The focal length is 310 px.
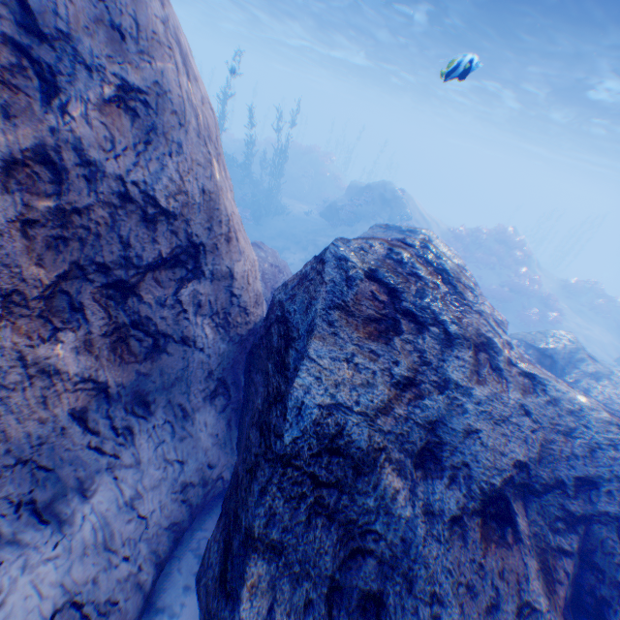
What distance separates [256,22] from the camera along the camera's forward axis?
97.2 ft

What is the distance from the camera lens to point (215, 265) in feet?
14.8

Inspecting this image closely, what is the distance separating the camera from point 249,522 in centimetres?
277

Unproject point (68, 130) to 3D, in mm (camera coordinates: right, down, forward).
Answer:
(-2345, -1744, 3008)

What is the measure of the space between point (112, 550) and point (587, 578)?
5.80m

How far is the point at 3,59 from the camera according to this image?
106 inches

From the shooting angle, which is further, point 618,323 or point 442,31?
point 618,323

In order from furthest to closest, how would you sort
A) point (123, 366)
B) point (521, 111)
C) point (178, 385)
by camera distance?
point (521, 111) > point (178, 385) > point (123, 366)

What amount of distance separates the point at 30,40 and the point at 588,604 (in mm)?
8743

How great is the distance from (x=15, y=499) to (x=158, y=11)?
5.39 m

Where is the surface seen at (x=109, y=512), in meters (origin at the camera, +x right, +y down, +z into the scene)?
(-2.30, 2.33, 3.56)

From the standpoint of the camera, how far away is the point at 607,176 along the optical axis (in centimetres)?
4138

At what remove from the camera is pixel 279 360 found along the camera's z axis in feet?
11.9

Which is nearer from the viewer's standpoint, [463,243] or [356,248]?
[356,248]

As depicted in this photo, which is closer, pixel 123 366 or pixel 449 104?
pixel 123 366

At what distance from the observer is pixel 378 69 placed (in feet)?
98.1

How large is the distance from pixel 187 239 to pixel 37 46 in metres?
2.17

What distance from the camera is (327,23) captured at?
874 inches

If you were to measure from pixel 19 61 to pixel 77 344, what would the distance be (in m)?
2.69

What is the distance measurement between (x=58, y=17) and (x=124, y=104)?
2.54 ft

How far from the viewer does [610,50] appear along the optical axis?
12.6 metres

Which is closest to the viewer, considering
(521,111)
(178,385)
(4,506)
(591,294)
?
(4,506)

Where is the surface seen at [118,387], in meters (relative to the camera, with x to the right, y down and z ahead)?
(-2.38, 0.96, 3.86)
